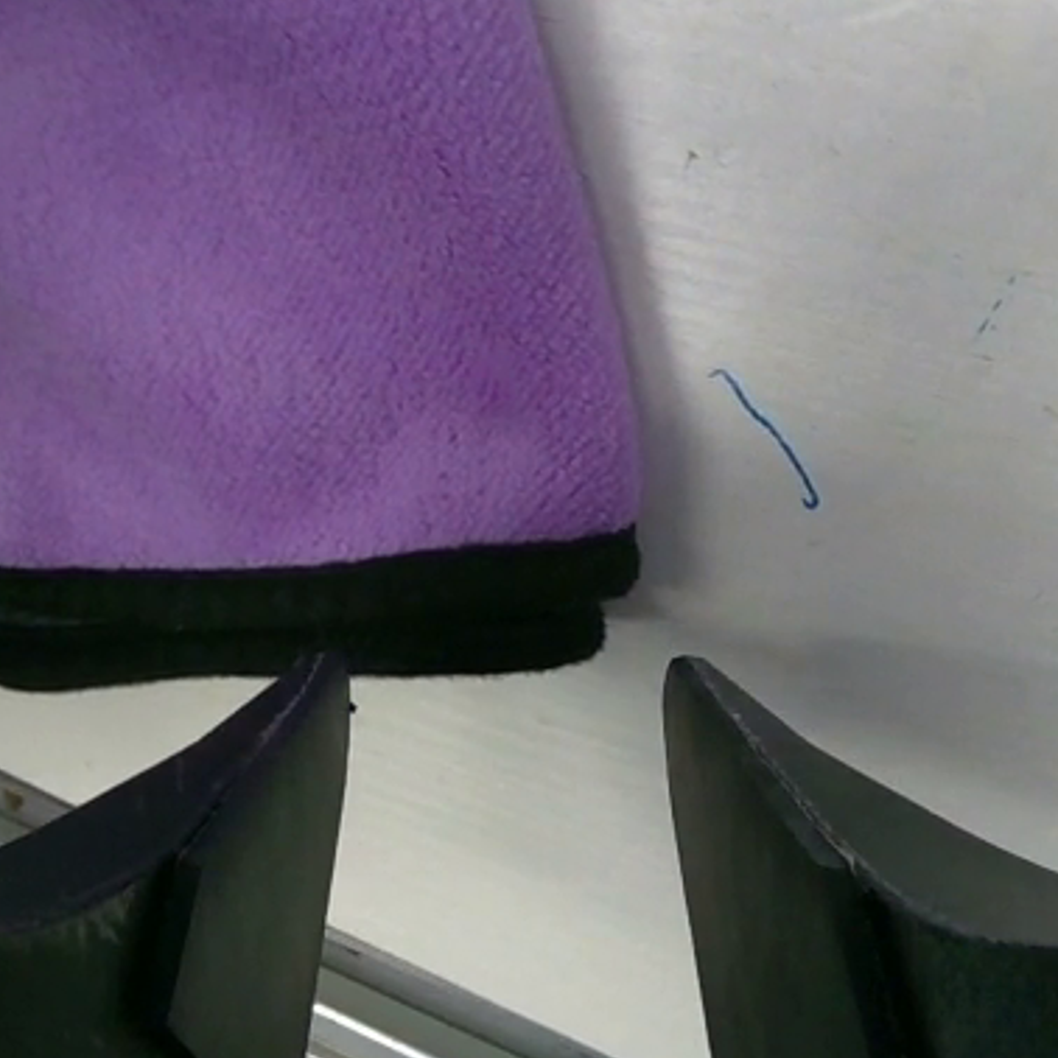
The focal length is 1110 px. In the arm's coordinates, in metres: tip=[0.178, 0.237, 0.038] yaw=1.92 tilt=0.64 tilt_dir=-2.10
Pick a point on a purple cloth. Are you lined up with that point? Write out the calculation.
Purple cloth: at (216, 197)
Going straight down, the gripper lands at: (545, 642)
Offset right in the picture ≈ -0.054 m
Offset up in the picture ≈ 0.060 m
Picture right, in the arm's axes = (cos(yaw), sin(yaw)) = (cos(1.92), sin(1.92)) = (-0.342, 0.940)
Picture up, in the arm's axes = (-sin(yaw), cos(yaw)) = (-0.940, -0.342)
Move = offset right × picture right + offset up × picture up = -0.054 × (-0.342, 0.940) + 0.060 × (-0.940, -0.342) = (-0.038, -0.071) m
New position = tip + move = (0.178, 0.237) + (-0.038, -0.071) = (0.140, 0.166) m
Distance to move = √((-0.038)² + (-0.071)²) = 0.081 m
Lined up (within 0.02 m)? 0.081 ≥ 0.02, so no
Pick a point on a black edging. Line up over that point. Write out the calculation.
Black edging: at (466, 611)
Going straight down, the gripper lands at: (545, 642)
Offset right in the picture ≈ -0.012 m
Offset up in the picture ≈ 0.004 m
Picture right, in the arm's axes = (cos(yaw), sin(yaw)) = (cos(1.92), sin(1.92)) = (-0.342, 0.940)
Picture up, in the arm's axes = (-sin(yaw), cos(yaw)) = (-0.940, -0.342)
Move = offset right × picture right + offset up × picture up = -0.012 × (-0.342, 0.940) + 0.004 × (-0.940, -0.342) = (0.000, -0.013) m
New position = tip + move = (0.178, 0.237) + (0.000, -0.013) = (0.178, 0.224) m
Distance to move = √(0.000² + (-0.013)²) = 0.013 m
Lined up before moving (within 0.02 m)? 0.013 < 0.02, so yes
